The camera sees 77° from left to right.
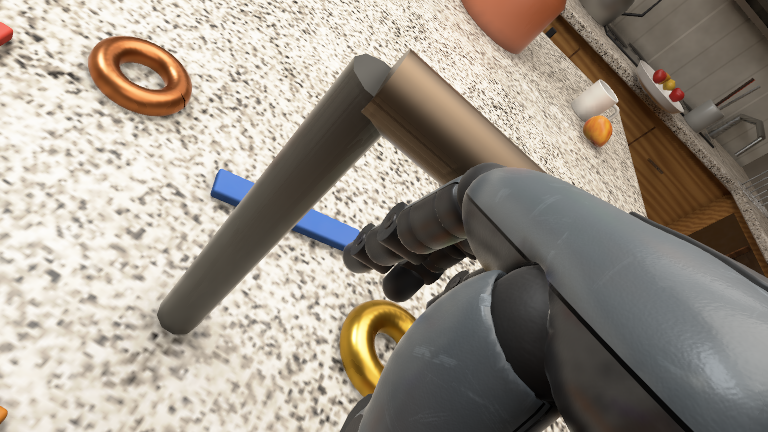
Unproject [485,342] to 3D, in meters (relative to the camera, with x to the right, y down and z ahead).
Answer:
(0.018, 0.022, 0.083)

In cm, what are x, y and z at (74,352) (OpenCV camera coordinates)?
(-20.1, 8.9, 31.3)

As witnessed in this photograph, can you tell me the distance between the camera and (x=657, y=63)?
2.803m

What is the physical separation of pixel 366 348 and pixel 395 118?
28.5 centimetres

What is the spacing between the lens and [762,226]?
2.327 meters

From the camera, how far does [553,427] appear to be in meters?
0.570

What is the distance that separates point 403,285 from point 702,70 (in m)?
3.255

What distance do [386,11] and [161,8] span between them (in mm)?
479

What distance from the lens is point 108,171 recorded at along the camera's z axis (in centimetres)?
39.3

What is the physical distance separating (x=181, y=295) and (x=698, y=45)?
3.197 meters

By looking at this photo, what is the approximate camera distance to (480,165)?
13.9 cm

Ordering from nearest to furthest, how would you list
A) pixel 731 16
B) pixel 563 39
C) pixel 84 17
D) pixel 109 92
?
pixel 109 92, pixel 84 17, pixel 563 39, pixel 731 16

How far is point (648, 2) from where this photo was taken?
262.6 cm

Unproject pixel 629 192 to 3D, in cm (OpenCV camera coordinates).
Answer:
(64.4, -6.2, 126.4)

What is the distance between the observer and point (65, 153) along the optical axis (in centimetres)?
37.9

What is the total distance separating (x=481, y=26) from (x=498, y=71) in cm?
15.7

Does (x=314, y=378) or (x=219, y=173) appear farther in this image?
(x=219, y=173)

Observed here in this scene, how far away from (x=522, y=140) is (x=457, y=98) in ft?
2.742

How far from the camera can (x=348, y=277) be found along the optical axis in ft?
1.623

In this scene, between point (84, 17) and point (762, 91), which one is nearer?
point (84, 17)

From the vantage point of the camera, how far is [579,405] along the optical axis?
6.7cm

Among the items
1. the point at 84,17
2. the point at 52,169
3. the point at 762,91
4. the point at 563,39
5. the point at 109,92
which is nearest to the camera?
the point at 52,169

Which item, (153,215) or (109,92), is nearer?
(153,215)
